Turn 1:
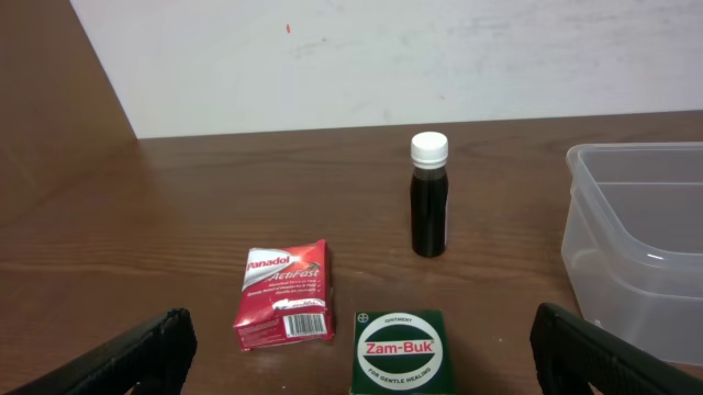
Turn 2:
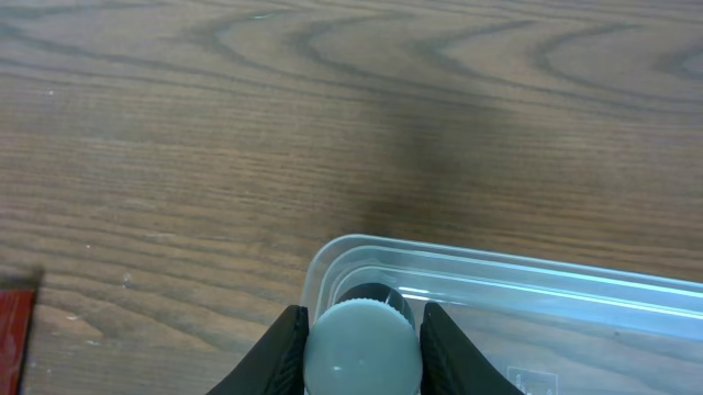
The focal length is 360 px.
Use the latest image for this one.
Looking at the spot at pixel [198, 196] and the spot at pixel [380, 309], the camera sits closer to the spot at pixel [380, 309].
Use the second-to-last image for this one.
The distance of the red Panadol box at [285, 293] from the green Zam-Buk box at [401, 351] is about 0.097m.
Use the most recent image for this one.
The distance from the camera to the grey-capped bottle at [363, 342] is 0.077m.
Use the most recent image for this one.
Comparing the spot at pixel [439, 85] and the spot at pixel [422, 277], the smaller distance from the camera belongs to the spot at pixel [422, 277].
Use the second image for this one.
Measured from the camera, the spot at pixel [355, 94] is 0.290m away.
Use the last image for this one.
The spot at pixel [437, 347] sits 0.073m from the camera.
